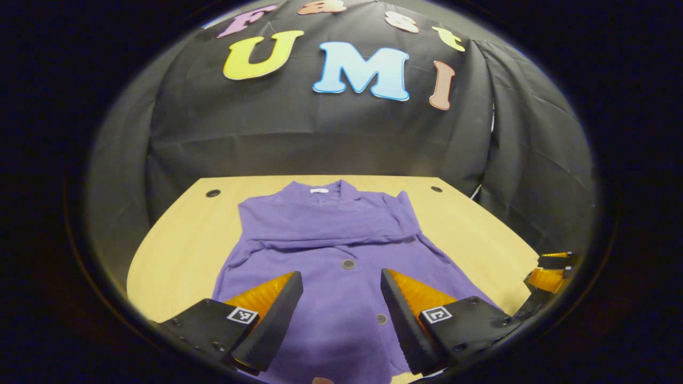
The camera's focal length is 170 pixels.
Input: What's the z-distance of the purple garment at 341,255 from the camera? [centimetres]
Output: 29.4 centimetres
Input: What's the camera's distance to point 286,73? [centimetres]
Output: 47.2 centimetres
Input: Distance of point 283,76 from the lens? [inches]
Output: 18.7 inches
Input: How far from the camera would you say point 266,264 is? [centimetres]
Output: 25.5 centimetres
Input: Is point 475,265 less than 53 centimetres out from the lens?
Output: Yes
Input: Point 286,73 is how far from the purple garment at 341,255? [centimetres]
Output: 72.0 centimetres
